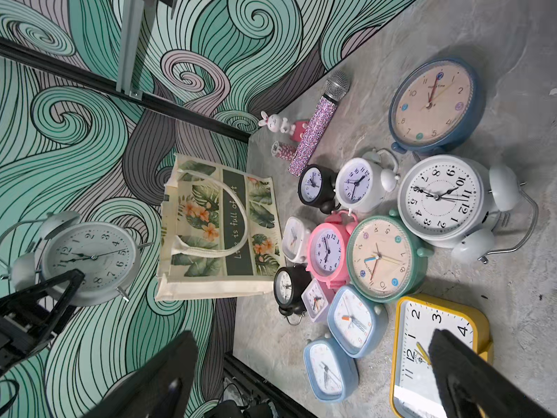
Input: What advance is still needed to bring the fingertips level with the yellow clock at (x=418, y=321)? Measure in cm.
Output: Around 16.2 centimetres
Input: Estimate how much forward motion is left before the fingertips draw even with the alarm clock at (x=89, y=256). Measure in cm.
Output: Around 20.9 centimetres
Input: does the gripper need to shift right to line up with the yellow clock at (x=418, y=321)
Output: Yes
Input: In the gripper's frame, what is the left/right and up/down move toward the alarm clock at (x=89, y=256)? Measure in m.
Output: Left 0.317 metres, down 0.120 metres
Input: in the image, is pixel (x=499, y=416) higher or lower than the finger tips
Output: Lower
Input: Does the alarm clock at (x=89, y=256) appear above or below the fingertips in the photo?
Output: Above
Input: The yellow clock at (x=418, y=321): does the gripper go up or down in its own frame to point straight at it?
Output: Down
